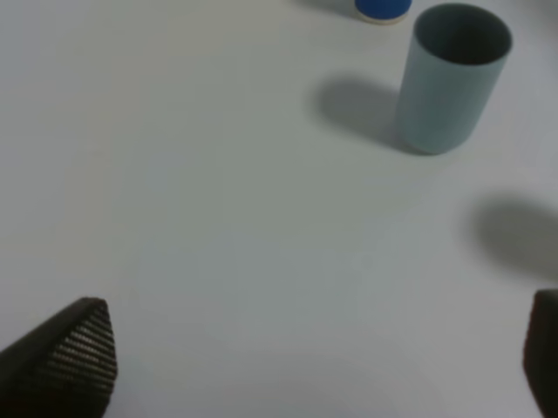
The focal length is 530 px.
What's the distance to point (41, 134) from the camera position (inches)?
17.7 inches

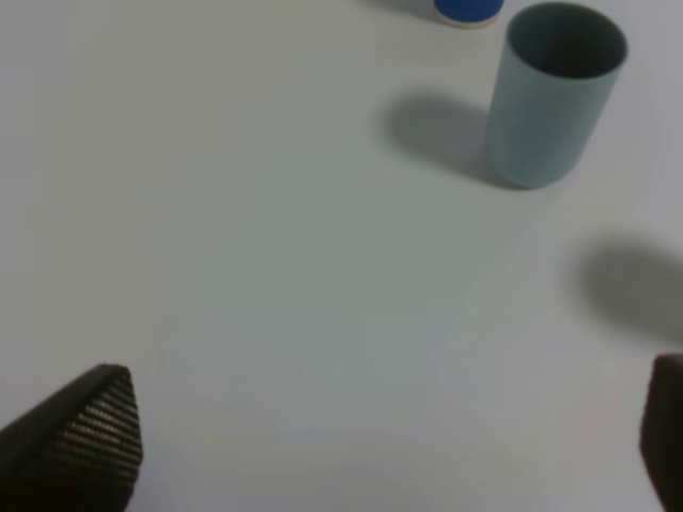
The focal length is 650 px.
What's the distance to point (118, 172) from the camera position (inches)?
17.5 inches

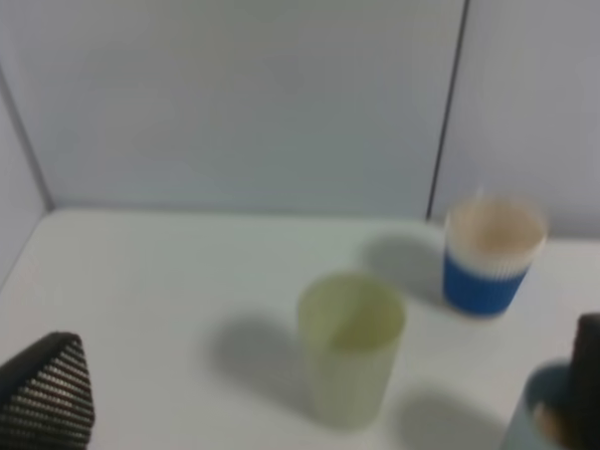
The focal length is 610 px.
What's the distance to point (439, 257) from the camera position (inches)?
24.3 inches

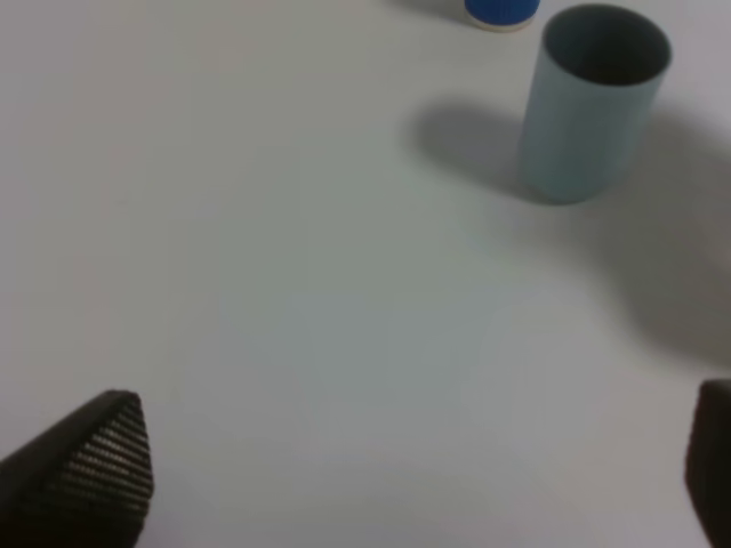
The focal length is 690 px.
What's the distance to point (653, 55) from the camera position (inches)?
15.1 inches

